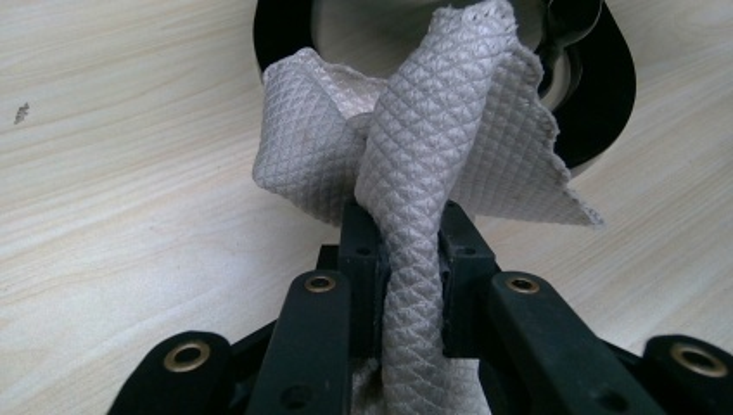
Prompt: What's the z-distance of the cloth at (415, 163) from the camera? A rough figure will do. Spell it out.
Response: three inches

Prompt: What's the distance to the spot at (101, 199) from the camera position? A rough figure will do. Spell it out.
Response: eight inches

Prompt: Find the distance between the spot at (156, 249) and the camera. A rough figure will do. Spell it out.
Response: seven inches

